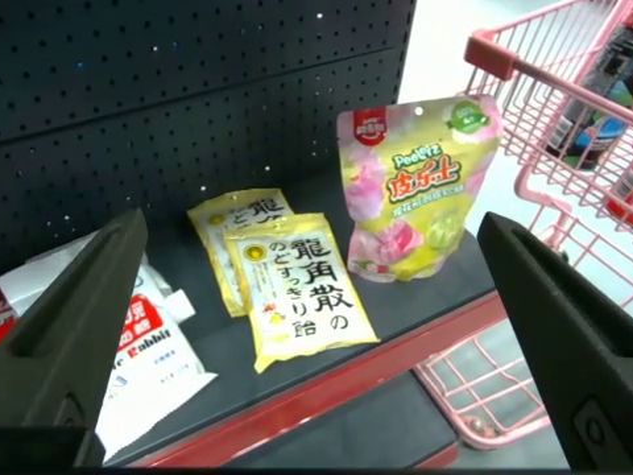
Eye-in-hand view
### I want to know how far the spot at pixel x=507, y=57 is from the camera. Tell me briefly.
The depth is 18.9 in.

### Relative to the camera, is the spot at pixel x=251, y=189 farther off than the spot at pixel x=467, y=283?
yes

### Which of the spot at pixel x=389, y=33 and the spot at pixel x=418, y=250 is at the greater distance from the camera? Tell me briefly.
The spot at pixel x=389, y=33, by depth.

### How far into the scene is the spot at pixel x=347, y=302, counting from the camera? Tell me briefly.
Close to 18.8 in.

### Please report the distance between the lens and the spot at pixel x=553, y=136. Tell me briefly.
21.0 in or so.

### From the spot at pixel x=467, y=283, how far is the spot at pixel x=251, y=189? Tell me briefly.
Just about 12.2 in.

